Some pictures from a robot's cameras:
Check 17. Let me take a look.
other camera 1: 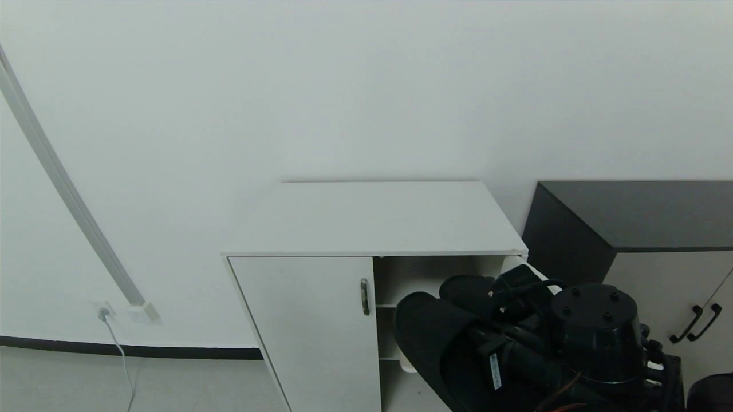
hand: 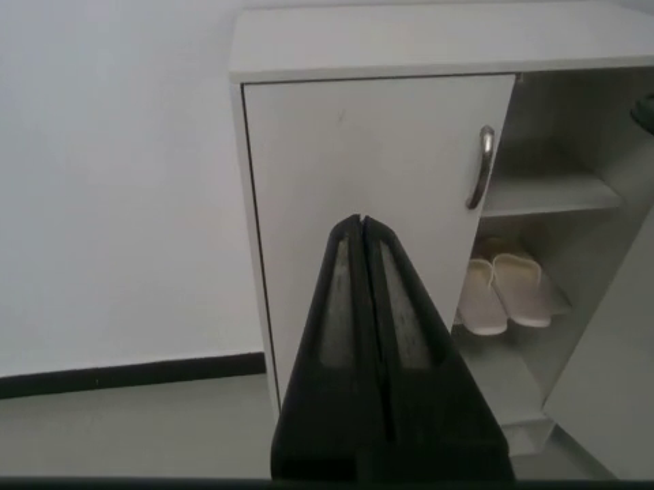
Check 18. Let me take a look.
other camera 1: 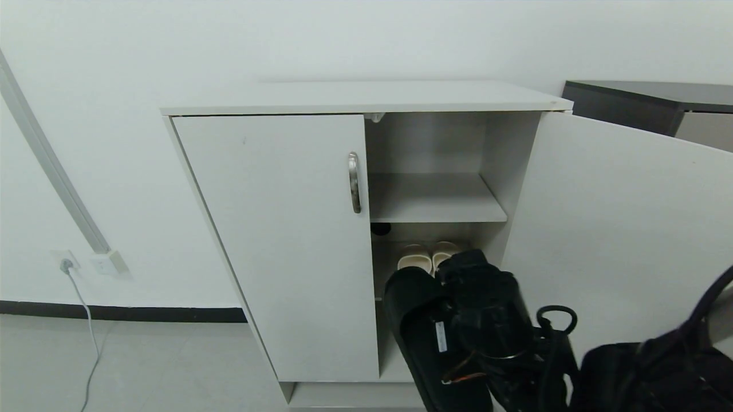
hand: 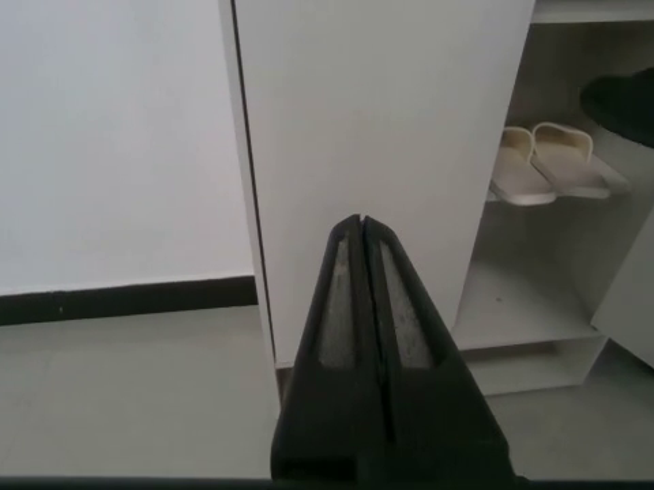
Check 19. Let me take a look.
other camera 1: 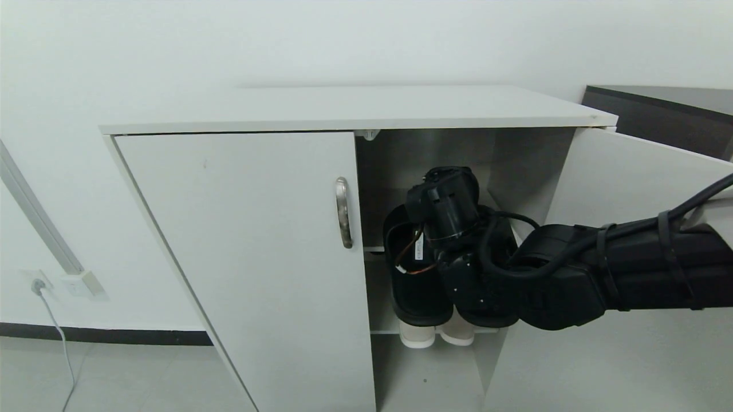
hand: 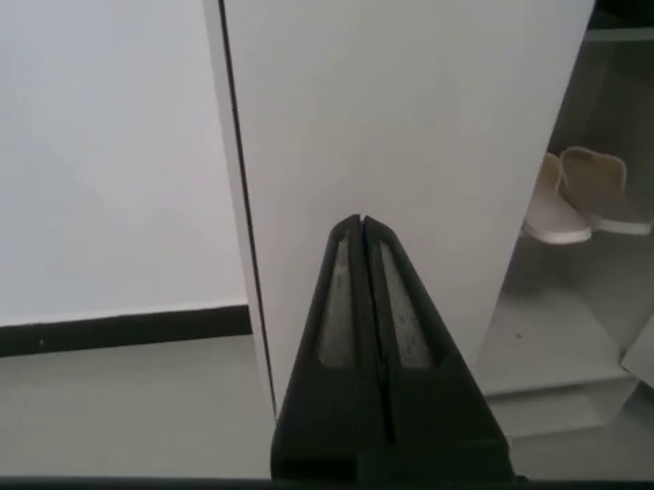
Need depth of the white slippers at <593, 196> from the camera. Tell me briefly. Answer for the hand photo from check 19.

The depth is 516 mm.

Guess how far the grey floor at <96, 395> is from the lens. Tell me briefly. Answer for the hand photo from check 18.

Roughly 721 mm from the viewpoint.

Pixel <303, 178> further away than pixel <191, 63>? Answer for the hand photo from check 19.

no

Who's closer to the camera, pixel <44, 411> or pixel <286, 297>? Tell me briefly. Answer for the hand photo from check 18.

Pixel <286, 297> is closer.

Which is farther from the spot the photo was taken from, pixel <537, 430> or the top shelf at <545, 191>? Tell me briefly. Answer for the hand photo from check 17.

I think pixel <537, 430>.

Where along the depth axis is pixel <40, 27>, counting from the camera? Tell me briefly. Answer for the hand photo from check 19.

Close to 488 mm.

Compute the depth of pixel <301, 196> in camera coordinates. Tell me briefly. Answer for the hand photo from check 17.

Its depth is about 419 mm.

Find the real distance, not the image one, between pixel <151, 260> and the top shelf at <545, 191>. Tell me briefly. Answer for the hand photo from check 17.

Roughly 651 mm.

